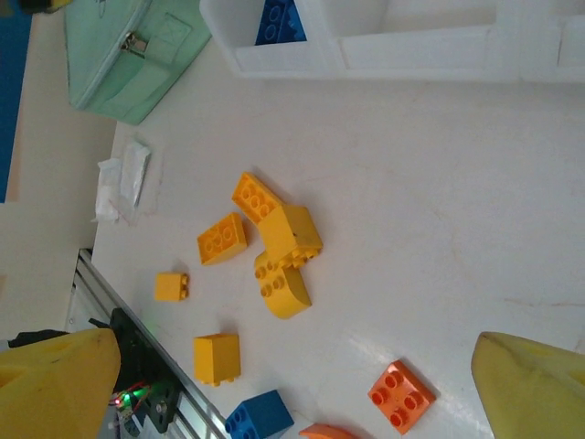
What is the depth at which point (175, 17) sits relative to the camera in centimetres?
39.2

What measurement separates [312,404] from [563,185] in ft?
0.75

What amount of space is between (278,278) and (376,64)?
6.72 inches

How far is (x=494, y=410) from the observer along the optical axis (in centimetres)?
8.6

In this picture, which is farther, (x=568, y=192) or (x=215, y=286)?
(x=215, y=286)

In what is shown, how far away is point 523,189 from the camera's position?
0.643 ft

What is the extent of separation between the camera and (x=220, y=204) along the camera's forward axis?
0.39 m

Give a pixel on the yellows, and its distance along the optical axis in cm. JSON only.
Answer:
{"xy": [274, 242], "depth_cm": 28.2}

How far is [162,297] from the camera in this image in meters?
0.41

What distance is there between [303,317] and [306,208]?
0.09 m

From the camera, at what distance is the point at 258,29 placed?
0.33 metres

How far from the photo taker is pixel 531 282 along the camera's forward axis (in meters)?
0.19

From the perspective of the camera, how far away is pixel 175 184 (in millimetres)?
457

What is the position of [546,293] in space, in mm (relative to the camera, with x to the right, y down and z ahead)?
(133, 38, 185)

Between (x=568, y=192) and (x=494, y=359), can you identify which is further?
(x=568, y=192)

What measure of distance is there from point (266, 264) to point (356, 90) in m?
0.16

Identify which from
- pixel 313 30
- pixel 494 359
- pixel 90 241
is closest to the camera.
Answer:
pixel 494 359

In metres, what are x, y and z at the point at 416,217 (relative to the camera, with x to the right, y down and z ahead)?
(0.083, -0.002, 0.237)
